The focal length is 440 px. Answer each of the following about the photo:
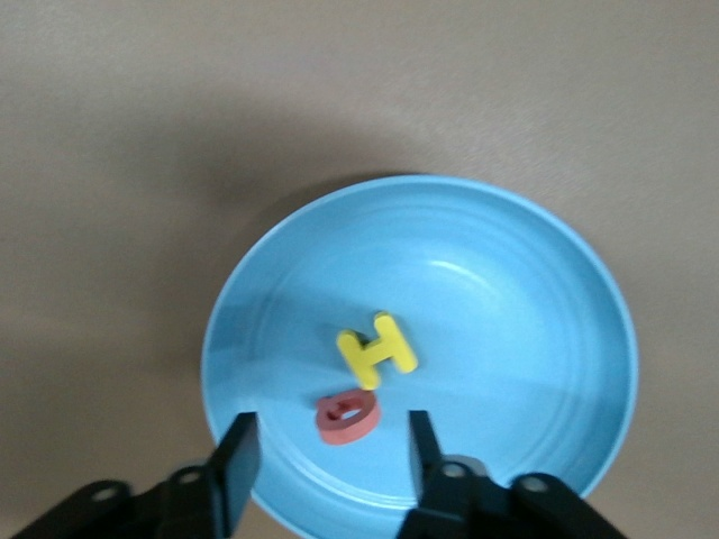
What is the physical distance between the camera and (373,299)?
20.8 centimetres

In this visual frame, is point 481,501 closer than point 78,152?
Yes

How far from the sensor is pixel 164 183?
8.00 inches

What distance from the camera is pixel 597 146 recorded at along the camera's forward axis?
19.2cm

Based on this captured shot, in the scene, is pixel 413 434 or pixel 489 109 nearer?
pixel 413 434

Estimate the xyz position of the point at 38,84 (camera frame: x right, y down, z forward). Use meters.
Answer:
(-0.146, -0.084, 0.194)

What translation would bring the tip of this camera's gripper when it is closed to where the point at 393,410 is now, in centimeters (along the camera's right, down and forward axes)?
(2.7, 1.1, 5.6)

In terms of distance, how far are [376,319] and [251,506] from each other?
5.49 inches

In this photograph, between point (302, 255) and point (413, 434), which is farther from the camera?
point (302, 255)

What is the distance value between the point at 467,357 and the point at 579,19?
0.513 feet

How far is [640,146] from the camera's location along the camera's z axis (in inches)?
7.52

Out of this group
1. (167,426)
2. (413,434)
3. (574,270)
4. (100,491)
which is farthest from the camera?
(167,426)

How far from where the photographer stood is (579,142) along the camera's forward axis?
0.192m

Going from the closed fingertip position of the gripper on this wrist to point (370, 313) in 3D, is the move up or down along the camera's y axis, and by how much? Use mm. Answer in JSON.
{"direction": "up", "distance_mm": 39}

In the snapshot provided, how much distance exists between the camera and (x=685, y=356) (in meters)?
0.214

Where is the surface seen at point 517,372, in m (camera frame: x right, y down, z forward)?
(0.077, 0.050, 0.214)

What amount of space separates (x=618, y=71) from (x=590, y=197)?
2.11 inches

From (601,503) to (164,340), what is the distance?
0.823 ft

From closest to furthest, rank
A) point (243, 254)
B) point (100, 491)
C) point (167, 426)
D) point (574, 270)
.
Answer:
point (100, 491) < point (574, 270) < point (243, 254) < point (167, 426)

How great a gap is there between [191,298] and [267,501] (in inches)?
4.29

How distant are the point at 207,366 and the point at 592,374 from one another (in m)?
0.179

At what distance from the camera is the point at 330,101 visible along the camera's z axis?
192 mm

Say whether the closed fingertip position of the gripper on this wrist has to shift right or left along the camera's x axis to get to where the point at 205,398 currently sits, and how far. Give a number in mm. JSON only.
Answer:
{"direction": "left", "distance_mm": 62}

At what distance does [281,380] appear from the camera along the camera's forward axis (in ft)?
0.716

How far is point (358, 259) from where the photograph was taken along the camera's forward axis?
202mm

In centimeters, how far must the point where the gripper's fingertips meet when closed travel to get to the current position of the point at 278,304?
6.8

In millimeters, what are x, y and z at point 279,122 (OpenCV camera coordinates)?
(-37, -67, 195)
